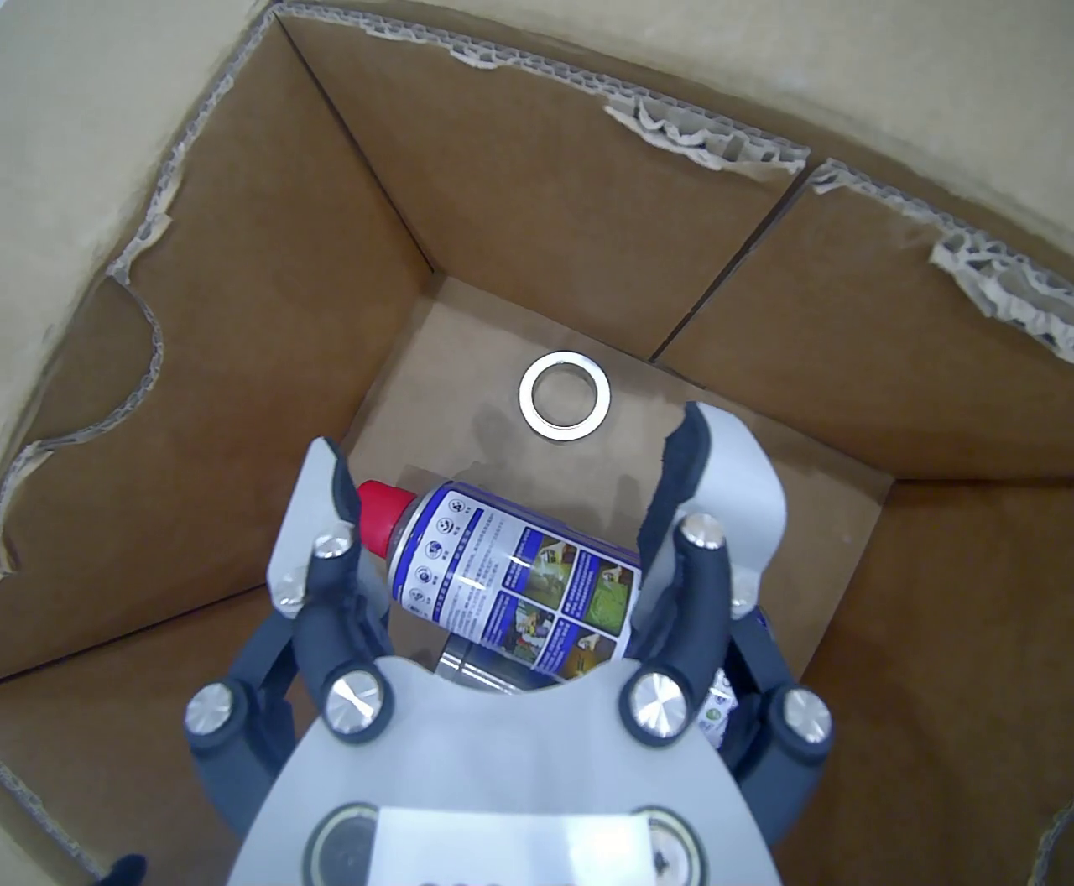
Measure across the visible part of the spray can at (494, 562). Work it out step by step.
Physical size ≈ 5.8 cm
Endpoints: (464, 637), (518, 506)
Size in pixels = √((518 − 464)² + (637 − 506)²) = 142 px
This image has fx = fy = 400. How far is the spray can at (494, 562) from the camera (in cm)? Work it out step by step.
Distance = focal length × physical size / size in pixels = 400 × 5.8 / 142 = 16.3 cm
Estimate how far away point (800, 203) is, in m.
0.086
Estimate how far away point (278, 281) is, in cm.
14.7
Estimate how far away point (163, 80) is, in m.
0.092
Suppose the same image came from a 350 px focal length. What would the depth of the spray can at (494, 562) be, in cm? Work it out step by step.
Distance = focal length × physical size / size in pixels = 350 × 5.8 / 142 = 14.3 cm
